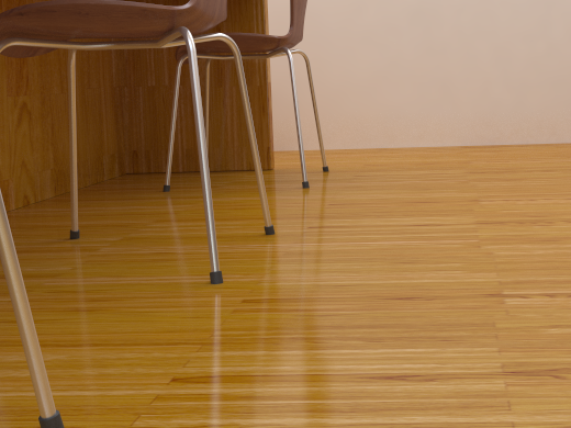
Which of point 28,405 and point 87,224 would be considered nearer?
point 28,405

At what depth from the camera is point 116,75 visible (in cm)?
298

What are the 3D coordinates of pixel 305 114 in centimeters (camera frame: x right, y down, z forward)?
(8, -38, 371)

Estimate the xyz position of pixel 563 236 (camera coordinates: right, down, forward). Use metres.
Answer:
(0.47, 0.04, 1.60)

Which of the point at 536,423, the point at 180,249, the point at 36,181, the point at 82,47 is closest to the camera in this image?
the point at 536,423

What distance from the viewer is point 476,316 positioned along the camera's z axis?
111cm

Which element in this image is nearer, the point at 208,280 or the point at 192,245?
the point at 208,280

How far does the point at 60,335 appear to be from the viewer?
1140 millimetres

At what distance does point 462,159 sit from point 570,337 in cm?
211

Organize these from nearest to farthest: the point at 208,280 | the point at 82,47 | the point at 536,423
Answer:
the point at 536,423, the point at 208,280, the point at 82,47

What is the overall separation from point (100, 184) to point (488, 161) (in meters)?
1.15

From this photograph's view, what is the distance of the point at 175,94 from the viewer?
8.31 ft

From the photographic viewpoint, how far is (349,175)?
2.75m

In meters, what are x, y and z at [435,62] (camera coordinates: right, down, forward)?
(0.56, -0.57, 3.60)

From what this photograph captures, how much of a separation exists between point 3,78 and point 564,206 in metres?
1.27

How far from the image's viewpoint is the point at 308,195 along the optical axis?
231cm

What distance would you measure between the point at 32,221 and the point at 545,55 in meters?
2.15

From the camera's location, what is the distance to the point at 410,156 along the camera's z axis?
3272 mm

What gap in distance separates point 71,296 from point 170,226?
0.59 metres

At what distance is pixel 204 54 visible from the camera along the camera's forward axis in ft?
8.53

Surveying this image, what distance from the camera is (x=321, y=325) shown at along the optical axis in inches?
43.9

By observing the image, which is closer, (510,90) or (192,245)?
(192,245)

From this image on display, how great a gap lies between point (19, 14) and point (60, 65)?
1.19 meters
